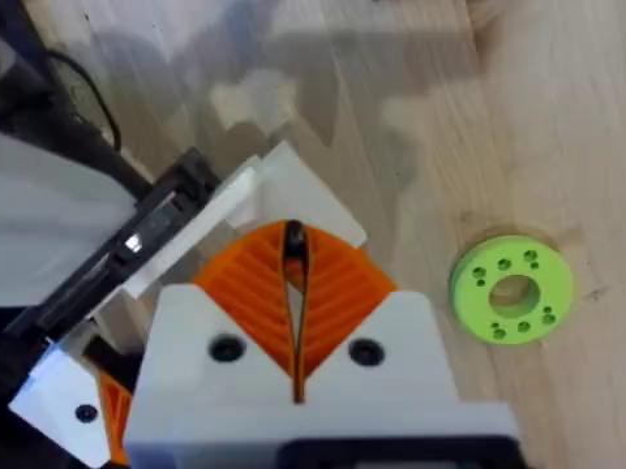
- What's the depth of pixel (254, 232) in this frame in inches?
- 7.4 inches
- I want to know how far the thin dark screw at pixel (294, 241) is from the camera. Use inches.
- 7.2 inches
- Checking: how far is pixel (85, 216) from the thin dark screw at pixel (294, 241) in inches?
- 3.0 inches
- How much distance separates the camera from pixel (551, 284) in inches?
- 14.6 inches
- So how far is pixel (80, 348) from pixel (551, 284) in inches?
- 12.8 inches
- How much distance separates the camera from pixel (467, 28) in inches?
- 12.9 inches
